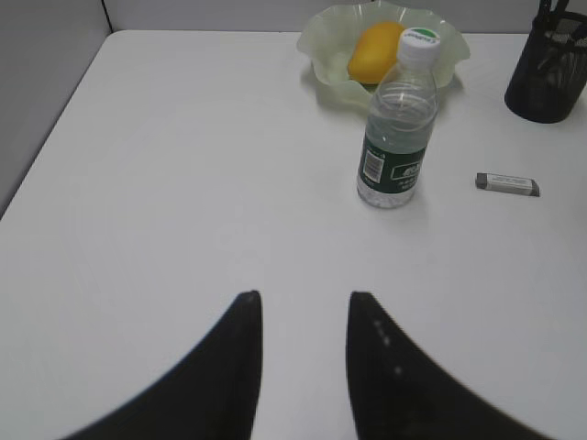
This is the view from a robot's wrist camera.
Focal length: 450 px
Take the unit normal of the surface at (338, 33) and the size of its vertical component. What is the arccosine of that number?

56°.

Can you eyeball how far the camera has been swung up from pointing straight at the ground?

39°.

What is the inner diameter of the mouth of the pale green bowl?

18.7cm.

